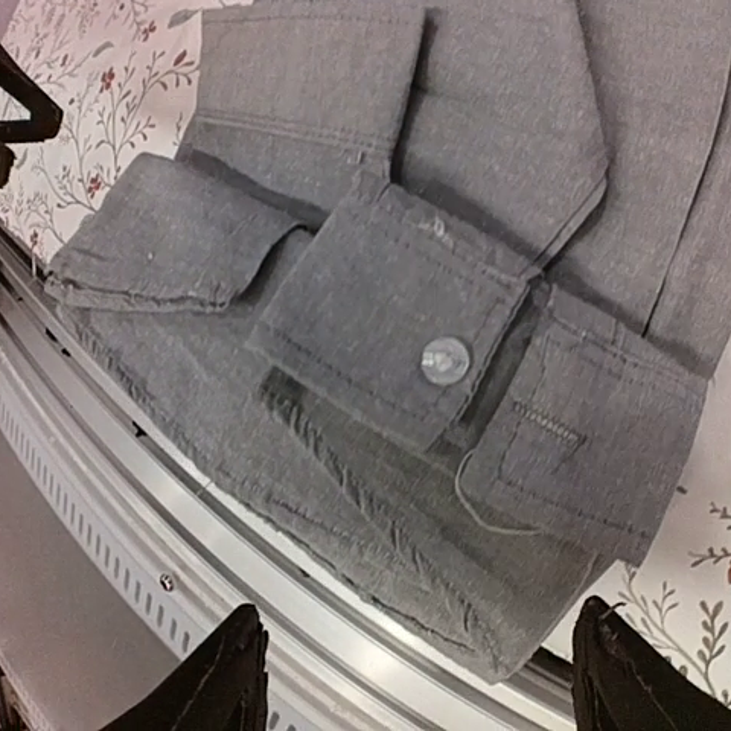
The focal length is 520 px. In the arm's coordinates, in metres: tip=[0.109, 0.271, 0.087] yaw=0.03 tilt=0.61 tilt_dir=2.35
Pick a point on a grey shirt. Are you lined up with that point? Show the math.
Grey shirt: at (456, 229)
Spot straight below the gripper: (485, 557)
Offset right in the picture ≈ -0.007 m
Offset up in the picture ≈ 0.087 m
Picture right, in the arm's axes = (cos(yaw), sin(yaw)) = (cos(0.03), sin(0.03)) = (1.000, 0.030)
Picture up, in the arm's axes = (-sin(yaw), cos(yaw)) = (-0.030, 1.000)
Move = offset right × picture right + offset up × picture up = -0.007 × (1.000, 0.030) + 0.087 × (-0.030, 1.000) = (-0.010, 0.087) m
New position = tip + move = (0.109, 0.271) + (-0.010, 0.087) = (0.099, 0.358) m
Length of the move = √((-0.010)² + 0.087²) = 0.088 m
Lined up (within 0.02 m)? 0.088 ≥ 0.02, so no
